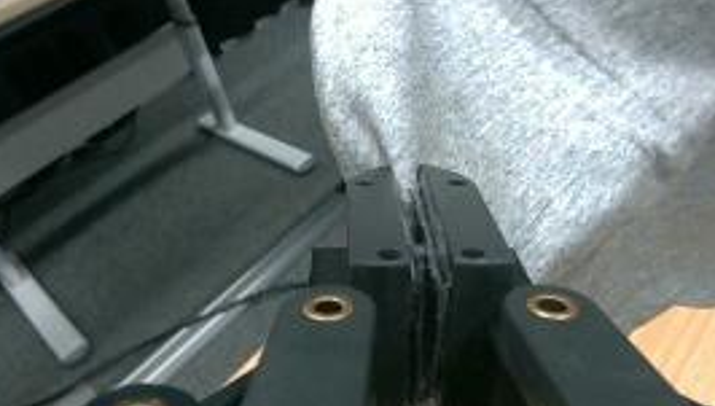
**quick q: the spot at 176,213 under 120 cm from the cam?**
No

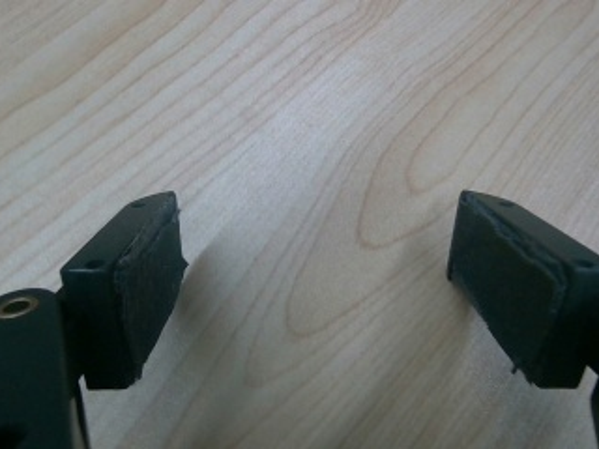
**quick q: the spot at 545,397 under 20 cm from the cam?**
Yes

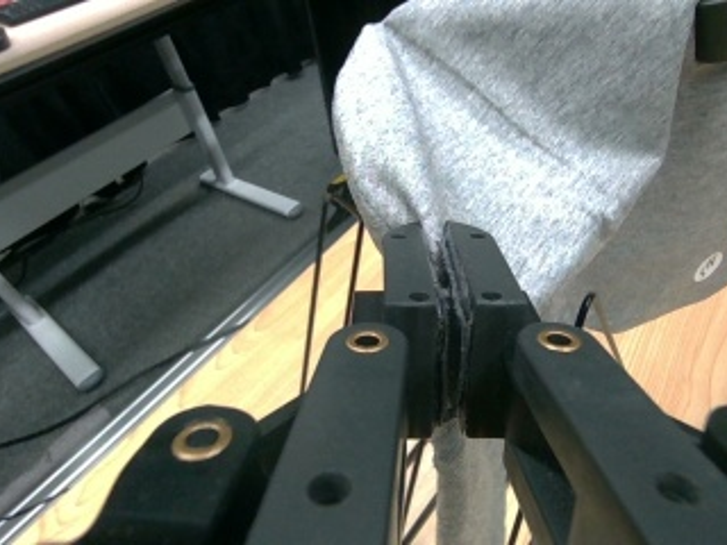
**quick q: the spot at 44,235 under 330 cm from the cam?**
Yes

